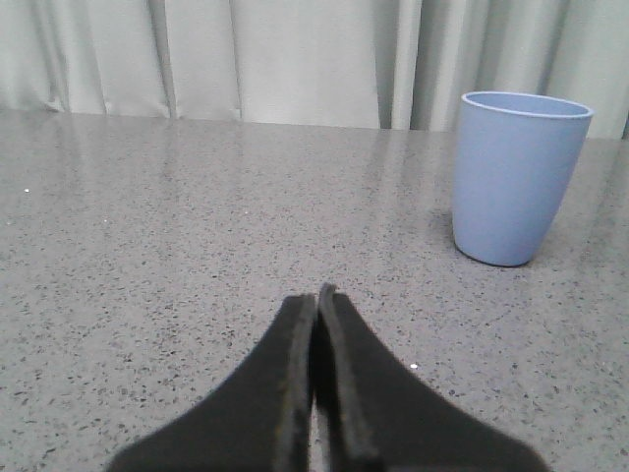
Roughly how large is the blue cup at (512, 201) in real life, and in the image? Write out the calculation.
Actual size ≈ 12.1 cm
Opposite edges: (502, 266), (529, 95)
Size in pixels = √((529 − 502)² + (266 − 95)²) = 173 px
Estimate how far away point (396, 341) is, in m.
0.25
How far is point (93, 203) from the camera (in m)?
0.39
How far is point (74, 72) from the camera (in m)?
0.64
